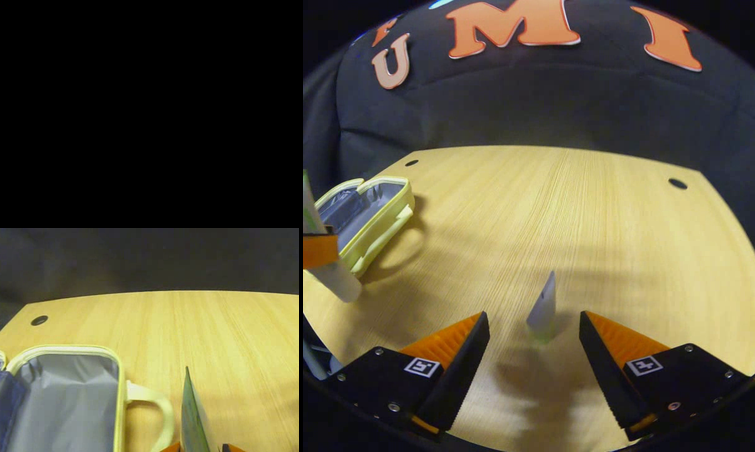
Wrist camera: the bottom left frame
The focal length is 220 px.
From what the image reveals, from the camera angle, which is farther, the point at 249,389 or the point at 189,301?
the point at 189,301

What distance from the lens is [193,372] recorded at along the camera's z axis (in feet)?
1.236

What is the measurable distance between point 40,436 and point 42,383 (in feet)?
0.388

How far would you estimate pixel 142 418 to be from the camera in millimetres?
300

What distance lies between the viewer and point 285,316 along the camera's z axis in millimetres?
503

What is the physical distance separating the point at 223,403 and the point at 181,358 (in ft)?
0.444

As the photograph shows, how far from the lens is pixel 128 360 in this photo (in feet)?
1.389

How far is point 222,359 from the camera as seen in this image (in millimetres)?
396

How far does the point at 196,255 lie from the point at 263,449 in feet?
1.802

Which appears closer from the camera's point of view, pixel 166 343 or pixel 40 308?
pixel 166 343

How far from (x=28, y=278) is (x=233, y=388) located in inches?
27.93

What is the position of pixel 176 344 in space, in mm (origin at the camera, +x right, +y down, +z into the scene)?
(55, 11, 446)

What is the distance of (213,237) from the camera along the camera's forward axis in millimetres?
496

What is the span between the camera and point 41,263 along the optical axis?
1.916 ft

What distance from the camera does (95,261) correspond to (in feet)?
1.932

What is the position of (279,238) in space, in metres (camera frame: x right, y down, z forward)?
(0.343, -0.344, 0.468)

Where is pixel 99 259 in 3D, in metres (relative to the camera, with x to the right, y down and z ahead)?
(-0.158, -0.264, 0.583)

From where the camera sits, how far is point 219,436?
26.3 cm

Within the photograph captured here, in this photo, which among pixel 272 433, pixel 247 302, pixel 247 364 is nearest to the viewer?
pixel 272 433

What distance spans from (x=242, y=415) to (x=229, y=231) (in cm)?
50.7

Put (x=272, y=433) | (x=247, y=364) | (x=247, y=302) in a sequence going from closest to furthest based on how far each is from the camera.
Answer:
(x=272, y=433) → (x=247, y=364) → (x=247, y=302)
